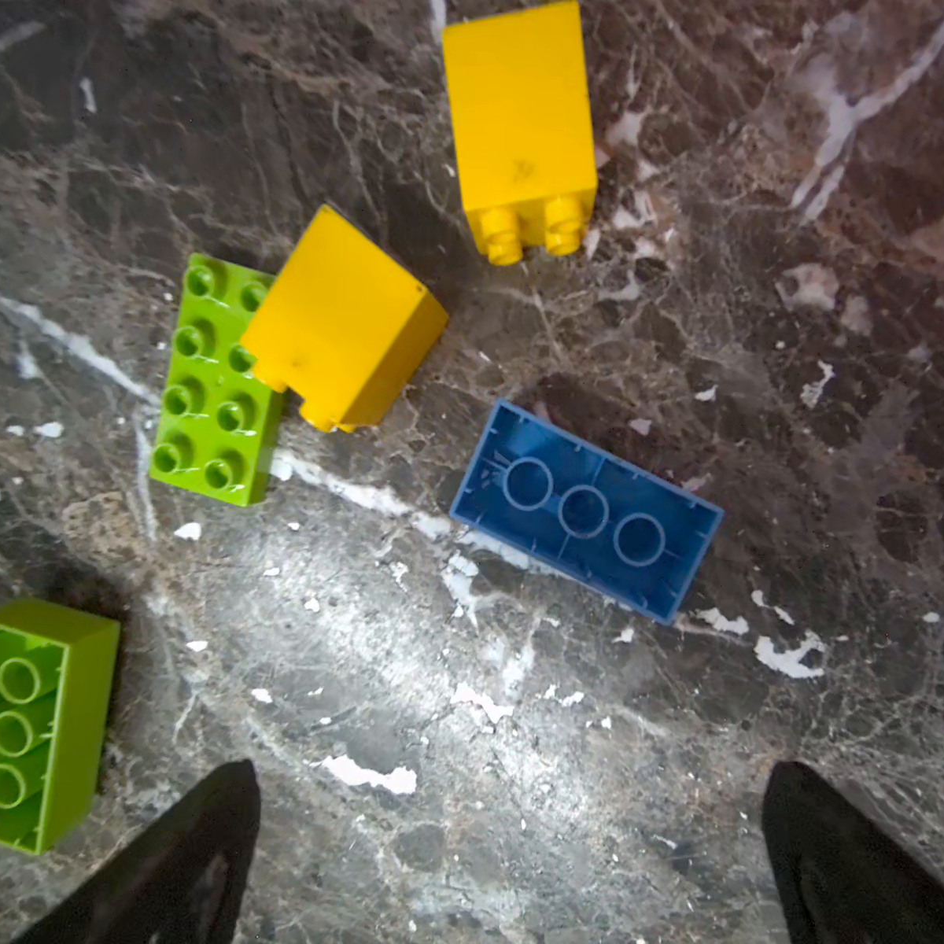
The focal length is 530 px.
To put the blue brick at [551, 493] at the green brick at [38, 650], which way in the frame must it move? Answer with up or down. Down.
Is the yellow brick at [515, 60] within a 10 cm straight-line reach from the fingertips of the gripper? Return a boolean. False
left or right: which way must the green brick at [38, 650] be moved to line up with the gripper? Right.
Which side of the image would the blue brick at [551, 493] move toward on its way to the green brick at [38, 650], the left or the right? Left.
Does pushing the gripper 3 cm ahead make its fingertips undershoot the green brick at [38, 650]? Return a boolean. True
